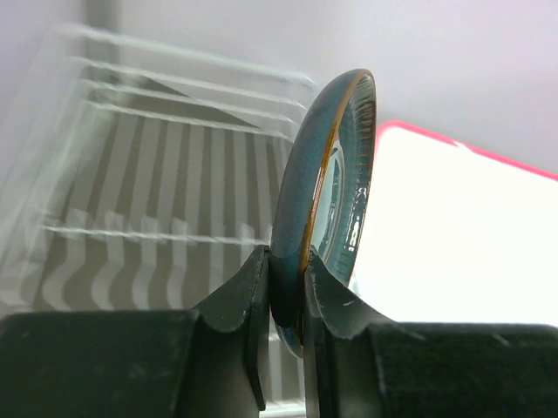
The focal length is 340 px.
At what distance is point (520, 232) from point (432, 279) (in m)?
0.130

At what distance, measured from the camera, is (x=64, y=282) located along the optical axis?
0.330 meters

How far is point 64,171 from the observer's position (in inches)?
15.25

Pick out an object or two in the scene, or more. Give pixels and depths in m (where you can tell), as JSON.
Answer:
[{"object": "teal plate", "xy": [327, 186]}, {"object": "blurred rack", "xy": [166, 183], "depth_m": 0.426}]

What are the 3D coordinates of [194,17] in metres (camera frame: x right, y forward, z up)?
(-0.111, 0.424, 0.241)

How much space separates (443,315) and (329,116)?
0.345 meters

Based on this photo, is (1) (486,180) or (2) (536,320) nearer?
(1) (486,180)

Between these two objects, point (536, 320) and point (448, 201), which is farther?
point (536, 320)

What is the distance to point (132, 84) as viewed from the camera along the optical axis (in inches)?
19.19

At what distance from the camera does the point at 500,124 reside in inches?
18.33

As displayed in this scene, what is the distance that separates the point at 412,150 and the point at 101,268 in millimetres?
342

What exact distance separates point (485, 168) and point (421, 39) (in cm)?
16.7

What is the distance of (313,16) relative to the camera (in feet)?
1.306

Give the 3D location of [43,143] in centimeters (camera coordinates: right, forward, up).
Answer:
(-28.7, 40.2, 7.9)

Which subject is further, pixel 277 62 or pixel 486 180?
pixel 277 62

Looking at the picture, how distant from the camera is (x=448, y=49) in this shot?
0.398 metres

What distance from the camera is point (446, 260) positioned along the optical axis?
1.231 feet

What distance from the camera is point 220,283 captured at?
1.268 feet
